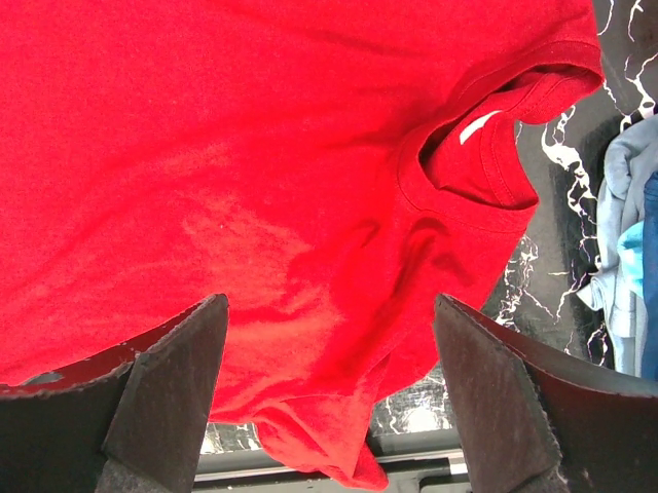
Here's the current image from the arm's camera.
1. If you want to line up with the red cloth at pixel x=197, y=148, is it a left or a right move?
left
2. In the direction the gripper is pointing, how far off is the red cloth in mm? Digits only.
184
